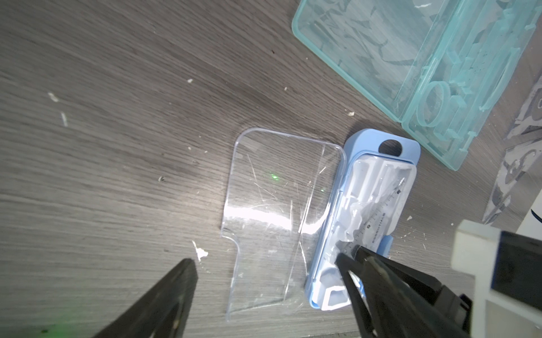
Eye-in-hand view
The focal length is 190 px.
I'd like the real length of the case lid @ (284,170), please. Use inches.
about 7.2 inches
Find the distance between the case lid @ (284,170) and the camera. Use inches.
about 6.6 inches
